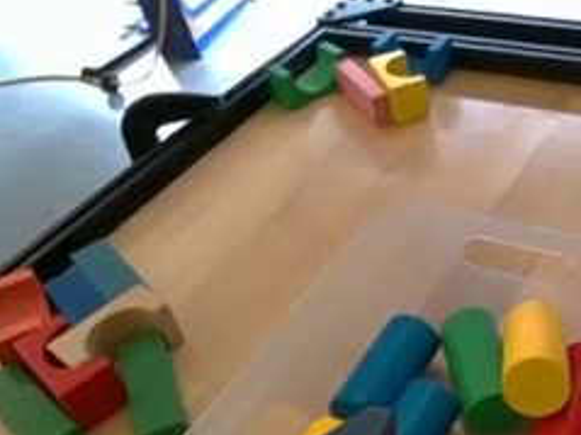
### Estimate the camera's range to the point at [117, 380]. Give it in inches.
About 17.1 in.

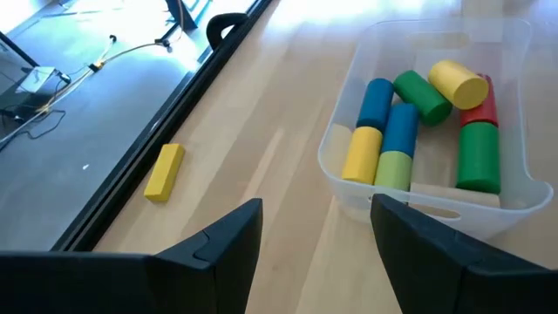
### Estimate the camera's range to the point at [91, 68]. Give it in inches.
About 106.6 in.

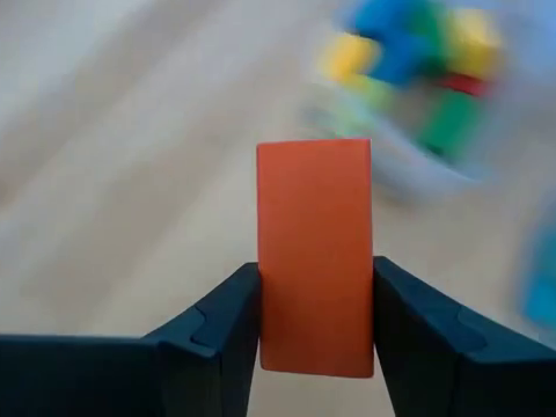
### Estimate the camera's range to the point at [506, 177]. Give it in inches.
About 13.5 in.

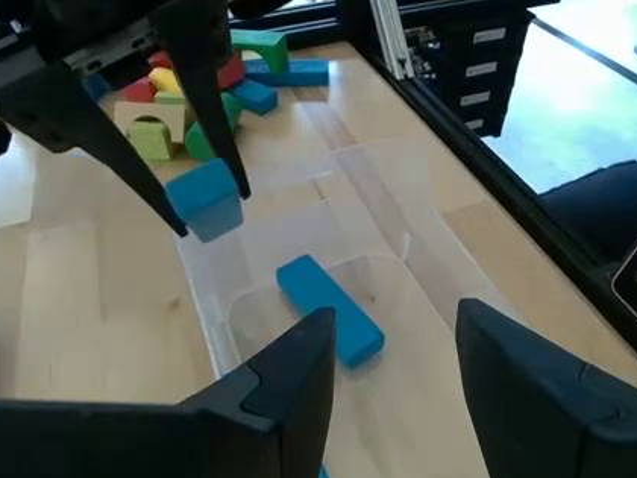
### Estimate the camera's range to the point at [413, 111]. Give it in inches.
About 17.8 in.

